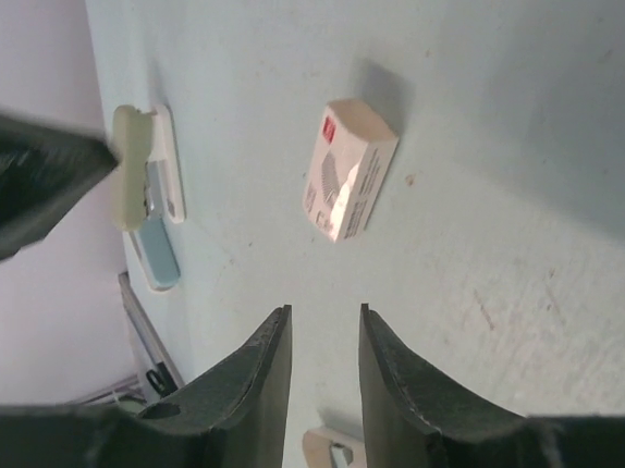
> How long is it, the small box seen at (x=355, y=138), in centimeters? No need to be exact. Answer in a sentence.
In real life, the small box seen at (x=355, y=138) is about 6 cm long.
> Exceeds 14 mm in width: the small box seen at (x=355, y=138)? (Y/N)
Y.
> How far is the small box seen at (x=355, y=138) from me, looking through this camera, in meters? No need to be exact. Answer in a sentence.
The small box seen at (x=355, y=138) has a depth from the camera of 0.18 m.
